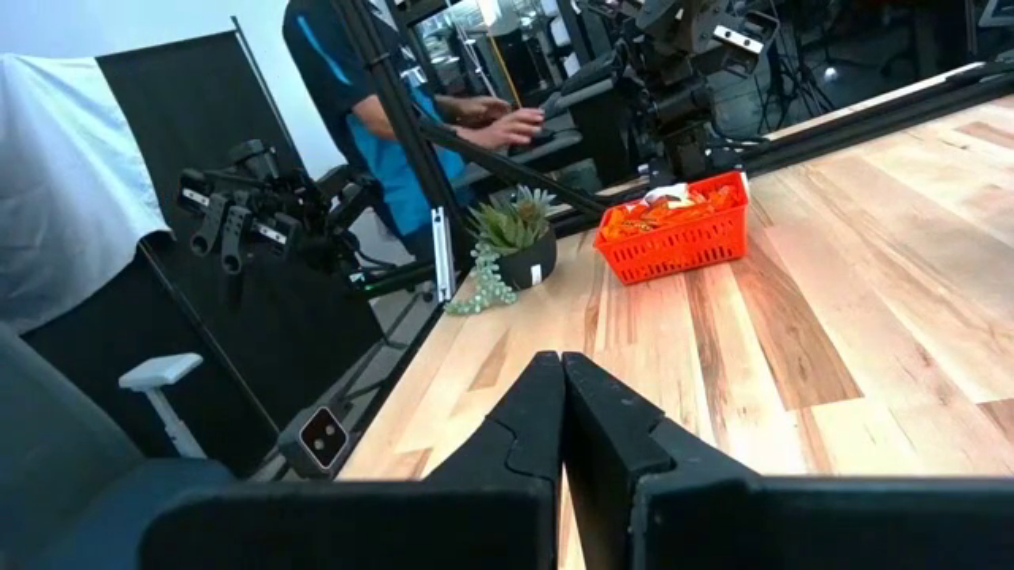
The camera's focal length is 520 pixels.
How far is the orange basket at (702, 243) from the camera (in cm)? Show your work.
Physical size ≈ 14.1 cm
Edges: (602, 254), (745, 211)
Size in pixels = √((745 - 602)² + (254 - 211)²) = 149 px
Distance from the camera = focal length · physical size / size in pixels = 520 · 14.1 / 149 = 49.2 cm
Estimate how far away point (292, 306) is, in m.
2.537
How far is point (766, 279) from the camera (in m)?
0.453
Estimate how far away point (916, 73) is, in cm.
227.4
